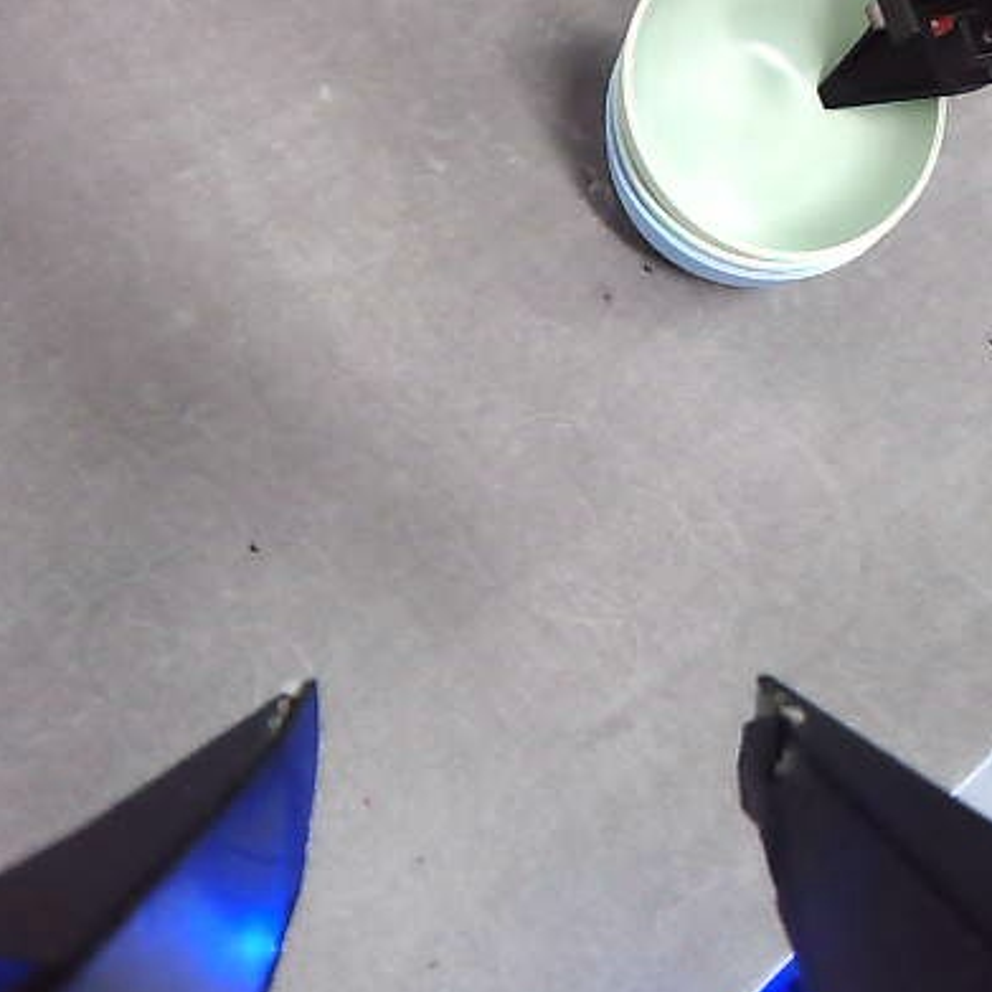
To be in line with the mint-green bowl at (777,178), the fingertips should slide 10.7 centimeters to the right.
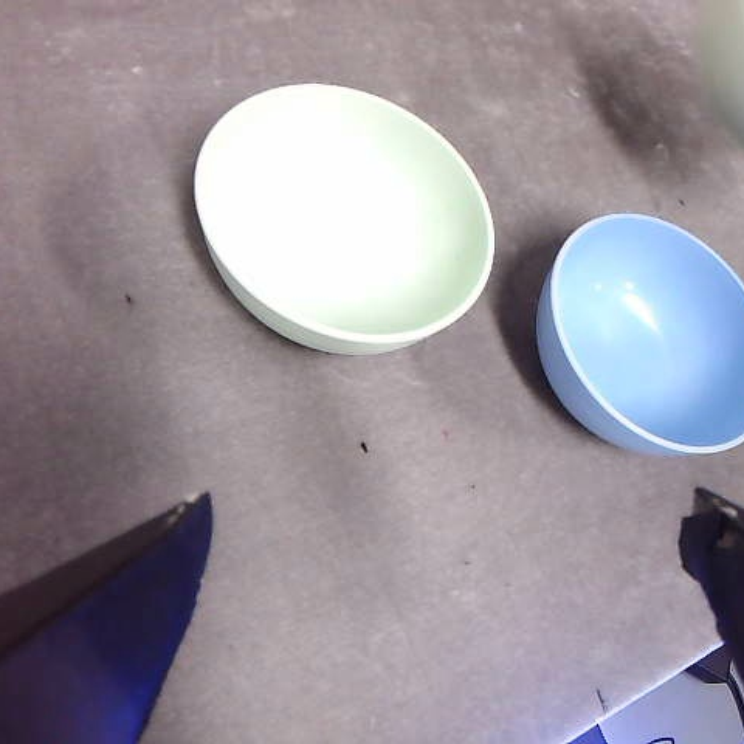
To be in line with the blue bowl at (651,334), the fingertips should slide 11.7 centimeters to the right.
